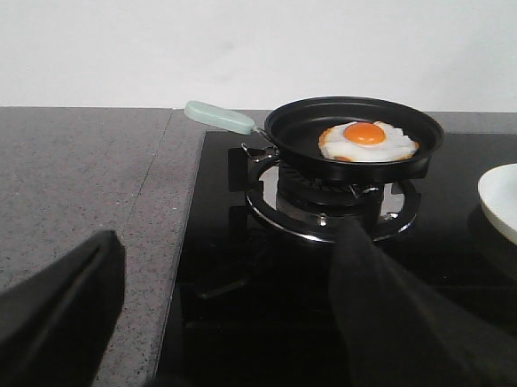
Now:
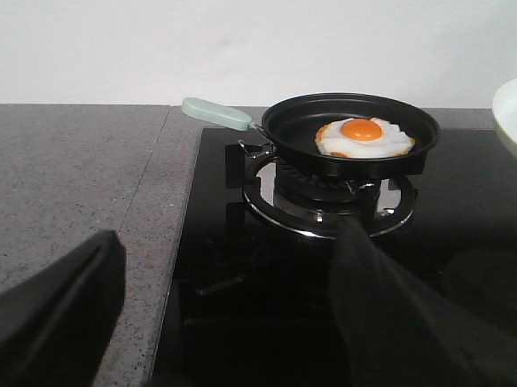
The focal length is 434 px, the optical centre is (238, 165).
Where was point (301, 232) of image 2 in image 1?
[304, 236]
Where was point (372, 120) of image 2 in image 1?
[376, 124]
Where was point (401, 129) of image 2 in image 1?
[404, 133]
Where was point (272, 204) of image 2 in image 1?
[275, 207]
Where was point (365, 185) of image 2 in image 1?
[369, 189]
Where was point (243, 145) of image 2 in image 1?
[246, 149]
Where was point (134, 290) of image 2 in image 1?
[137, 294]
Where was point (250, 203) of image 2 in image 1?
[253, 206]
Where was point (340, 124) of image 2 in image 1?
[343, 128]
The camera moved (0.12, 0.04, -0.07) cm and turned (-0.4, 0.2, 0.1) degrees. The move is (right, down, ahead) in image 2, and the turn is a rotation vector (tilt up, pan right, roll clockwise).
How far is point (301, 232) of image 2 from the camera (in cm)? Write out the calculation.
Match in image 1: (304, 236)
Lens distortion: small
With the camera's turn undone = (304, 236) rotated by (0.4, -0.2, -0.1) degrees = (302, 233)
Shift in x = 302 − 301 = 1 px, too small to triangulate
Depth ≈ 40.3 cm
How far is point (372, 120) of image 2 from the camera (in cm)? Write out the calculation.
Match in image 1: (376, 124)
Lens distortion: small
With the camera's turn undone = (376, 124) rotated by (0.4, -0.2, -0.1) degrees = (374, 121)
Shift in x = 374 − 372 = 2 px, too small to triangulate
Depth ≈ 46.2 cm
